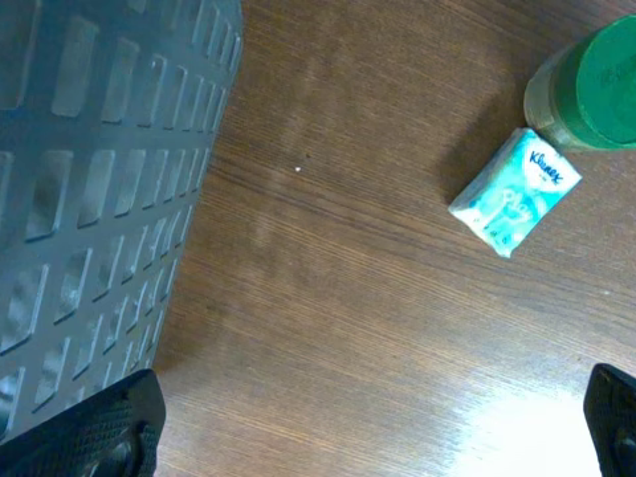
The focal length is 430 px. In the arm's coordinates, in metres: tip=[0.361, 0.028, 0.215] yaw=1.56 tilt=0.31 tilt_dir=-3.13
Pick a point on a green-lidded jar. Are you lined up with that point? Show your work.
Green-lidded jar: at (622, 81)
Where the gripper would land: (377, 240)
Gap right in the image ≈ 0.122 m
Gap up in the image ≈ 0.096 m
Image right, in the arm's axes = (cos(yaw), sin(yaw)) = (cos(1.56), sin(1.56)) = (0.011, 1.000)
Image up, in the arm's axes = (-sin(yaw), cos(yaw)) = (-1.000, 0.011)
Move = gap right * image right + gap up * image up = 0.122 * (0.011, 1.000) + 0.096 * (-1.000, 0.011) = (-0.095, 0.123) m
New position = tip + move = (0.361, 0.028) + (-0.095, 0.123) = (0.266, 0.151) m
Distance to move = sqrt((-0.095)^2 + 0.123^2) = 0.155 m
Lined up (within 0.02 m)? 0.155 >= 0.02, so no
